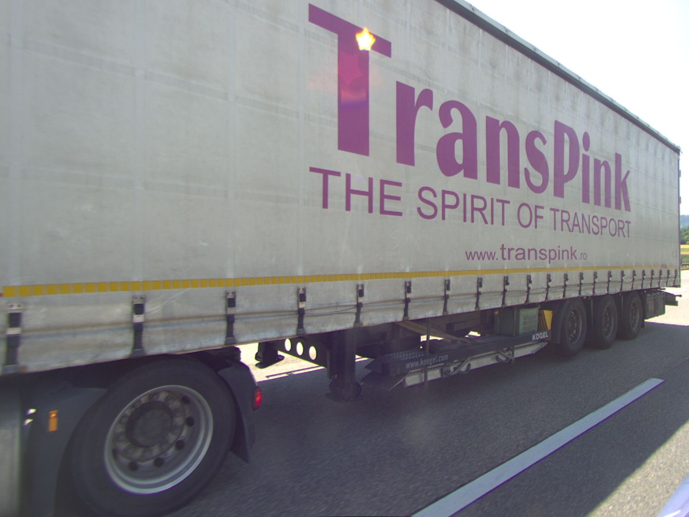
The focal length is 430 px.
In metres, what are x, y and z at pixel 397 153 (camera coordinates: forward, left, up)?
(3.74, -0.47, 0.89)

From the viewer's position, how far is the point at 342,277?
3228 millimetres

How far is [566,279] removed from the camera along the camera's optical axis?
577cm

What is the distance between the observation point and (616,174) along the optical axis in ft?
22.6

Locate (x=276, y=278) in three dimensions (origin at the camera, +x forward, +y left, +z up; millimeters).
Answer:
(2918, 455, -127)

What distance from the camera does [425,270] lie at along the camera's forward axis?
397 cm

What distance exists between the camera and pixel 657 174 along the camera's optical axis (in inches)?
325

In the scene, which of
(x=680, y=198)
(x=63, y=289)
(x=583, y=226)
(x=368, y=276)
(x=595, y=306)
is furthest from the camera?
(x=680, y=198)

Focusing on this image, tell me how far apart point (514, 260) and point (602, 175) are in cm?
303

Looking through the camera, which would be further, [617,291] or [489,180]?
[617,291]

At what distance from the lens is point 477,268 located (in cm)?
448

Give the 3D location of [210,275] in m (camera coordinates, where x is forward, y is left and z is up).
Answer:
(2.61, 0.80, -0.09)

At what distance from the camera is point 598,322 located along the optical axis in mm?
6589

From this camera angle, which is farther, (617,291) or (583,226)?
(617,291)

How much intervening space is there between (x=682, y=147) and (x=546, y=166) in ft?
21.9

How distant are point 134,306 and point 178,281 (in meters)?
0.26

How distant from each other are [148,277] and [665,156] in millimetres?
10214

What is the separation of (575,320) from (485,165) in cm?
306

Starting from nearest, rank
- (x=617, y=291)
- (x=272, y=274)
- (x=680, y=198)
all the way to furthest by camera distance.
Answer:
1. (x=272, y=274)
2. (x=617, y=291)
3. (x=680, y=198)

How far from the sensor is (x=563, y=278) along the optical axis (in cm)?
573

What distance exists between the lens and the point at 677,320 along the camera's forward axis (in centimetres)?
983

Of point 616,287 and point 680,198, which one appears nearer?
point 616,287

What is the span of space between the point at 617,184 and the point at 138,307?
750 cm
